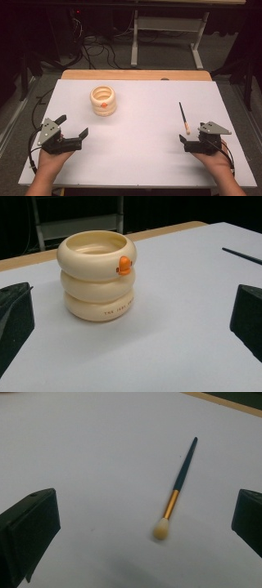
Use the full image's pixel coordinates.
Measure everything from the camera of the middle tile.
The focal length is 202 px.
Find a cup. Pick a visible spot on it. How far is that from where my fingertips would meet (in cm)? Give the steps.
Where the fingertips would meet: at (129, 294), depth ≈ 11.4 cm
Cup: at (97, 275), depth ≈ 22.9 cm
Ahead = object depth - fingertip depth = 22.9 - 11.4 = 11.5 cm
Right of the fingertips ≈ -2.5 cm
Down from the fingertips ≈ -1.4 cm
Distance = sqrt(ahead^2 + right^2 + down^2) = sqrt(11.5^2 + (-2.5)^2 + (-1.4)^2) = 11.9 cm
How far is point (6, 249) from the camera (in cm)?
149.1
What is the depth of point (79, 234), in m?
0.278
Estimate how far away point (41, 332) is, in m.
0.257
